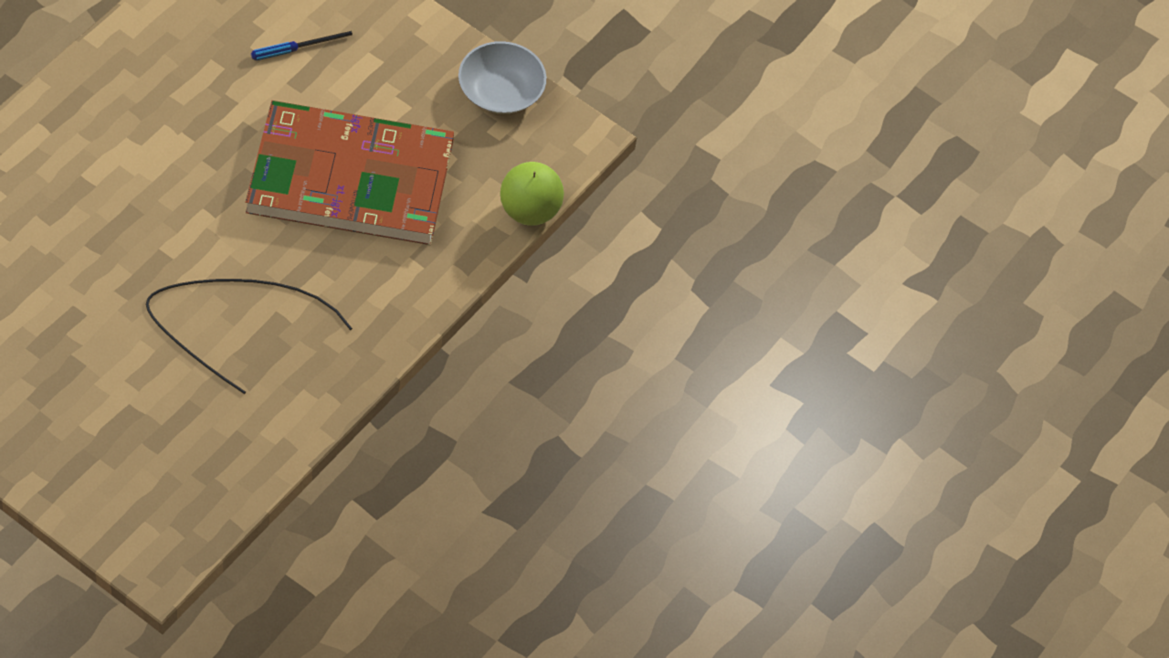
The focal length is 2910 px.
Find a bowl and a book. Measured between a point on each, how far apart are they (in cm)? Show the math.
Bowl: pixel (502, 77), depth ≈ 375.2 cm
Book: pixel (350, 172), depth ≈ 362.8 cm
Gap across the image ≈ 22.7 cm
Depth gap = 375.2 − 362.8 = 12.4 cm
Straight-line distance = √(gap across the image² + depth gap²) = √(22.7² + 12.4²) = 25.9 cm
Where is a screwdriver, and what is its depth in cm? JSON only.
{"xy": [291, 47], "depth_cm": 373.8}
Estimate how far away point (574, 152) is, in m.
3.704
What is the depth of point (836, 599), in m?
4.342
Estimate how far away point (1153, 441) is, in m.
4.536
